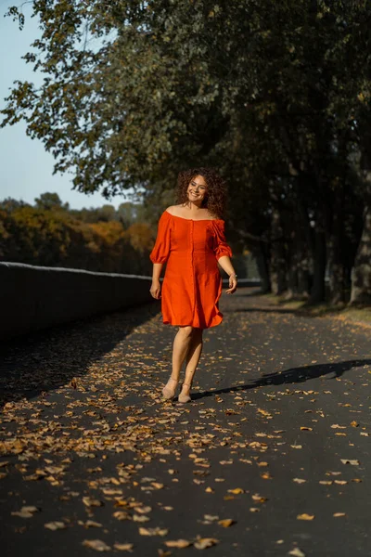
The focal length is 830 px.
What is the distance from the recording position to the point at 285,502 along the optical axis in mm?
4656

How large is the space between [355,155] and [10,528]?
30.2 meters

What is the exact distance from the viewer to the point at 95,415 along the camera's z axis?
7.22 metres

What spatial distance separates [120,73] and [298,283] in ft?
76.1

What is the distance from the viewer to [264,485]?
5020 millimetres

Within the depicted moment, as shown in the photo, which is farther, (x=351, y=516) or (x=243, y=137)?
(x=243, y=137)

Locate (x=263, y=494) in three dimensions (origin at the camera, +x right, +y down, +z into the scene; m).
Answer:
(0.46, 1.26, 4.82)

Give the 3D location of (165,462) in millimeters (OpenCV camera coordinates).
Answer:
(-134, 1235, 5543)

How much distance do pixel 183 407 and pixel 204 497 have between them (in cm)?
307

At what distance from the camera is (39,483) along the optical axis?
4910mm

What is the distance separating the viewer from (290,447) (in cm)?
611

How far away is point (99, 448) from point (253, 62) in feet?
48.7

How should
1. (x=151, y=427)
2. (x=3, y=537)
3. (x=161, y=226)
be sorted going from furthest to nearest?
(x=161, y=226) → (x=151, y=427) → (x=3, y=537)

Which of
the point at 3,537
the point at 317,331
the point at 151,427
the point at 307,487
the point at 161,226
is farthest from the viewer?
the point at 317,331

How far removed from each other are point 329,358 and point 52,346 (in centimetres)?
451

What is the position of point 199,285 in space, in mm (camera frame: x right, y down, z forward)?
(141, 68, 8078)

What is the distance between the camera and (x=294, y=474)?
5316 millimetres

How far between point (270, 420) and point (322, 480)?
1.99 m

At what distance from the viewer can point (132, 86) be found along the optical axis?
19.4 meters

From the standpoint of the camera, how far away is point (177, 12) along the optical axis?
17.1 metres

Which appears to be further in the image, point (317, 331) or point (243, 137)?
point (243, 137)

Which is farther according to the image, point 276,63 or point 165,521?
point 276,63

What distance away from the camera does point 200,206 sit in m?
8.23
